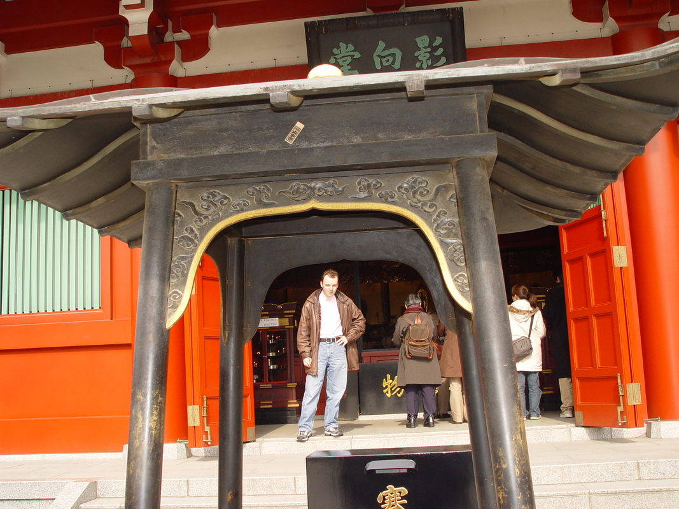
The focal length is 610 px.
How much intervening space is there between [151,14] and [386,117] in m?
4.62

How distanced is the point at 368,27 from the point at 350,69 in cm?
41

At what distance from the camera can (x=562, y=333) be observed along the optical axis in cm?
742

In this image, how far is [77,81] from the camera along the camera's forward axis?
643cm

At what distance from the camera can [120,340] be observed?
597 cm

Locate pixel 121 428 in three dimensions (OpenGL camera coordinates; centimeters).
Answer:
(-212, -169, -595)

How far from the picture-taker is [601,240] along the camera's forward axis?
591 cm

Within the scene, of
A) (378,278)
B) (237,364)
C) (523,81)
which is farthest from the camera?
(378,278)

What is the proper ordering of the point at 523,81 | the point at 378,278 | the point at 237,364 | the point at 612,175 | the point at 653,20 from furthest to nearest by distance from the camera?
the point at 378,278 > the point at 653,20 > the point at 237,364 > the point at 612,175 > the point at 523,81

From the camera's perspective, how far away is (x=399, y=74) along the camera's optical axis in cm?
194

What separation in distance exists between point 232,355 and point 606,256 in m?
4.15

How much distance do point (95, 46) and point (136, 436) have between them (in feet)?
18.4

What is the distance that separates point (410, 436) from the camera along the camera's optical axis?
5.86 m

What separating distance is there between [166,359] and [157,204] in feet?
1.82

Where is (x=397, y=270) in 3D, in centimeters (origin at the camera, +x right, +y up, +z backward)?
(105, -28, -1111)

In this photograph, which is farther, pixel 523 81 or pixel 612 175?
pixel 612 175

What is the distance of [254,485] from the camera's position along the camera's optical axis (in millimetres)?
4488

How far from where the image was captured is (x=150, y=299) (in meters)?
2.09

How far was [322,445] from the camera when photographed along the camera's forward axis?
230 inches

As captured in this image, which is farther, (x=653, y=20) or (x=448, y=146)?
(x=653, y=20)

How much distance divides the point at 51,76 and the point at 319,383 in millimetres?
4276

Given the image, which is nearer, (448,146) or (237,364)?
(448,146)

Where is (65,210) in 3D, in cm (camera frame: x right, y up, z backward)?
(-131, 21, -291)
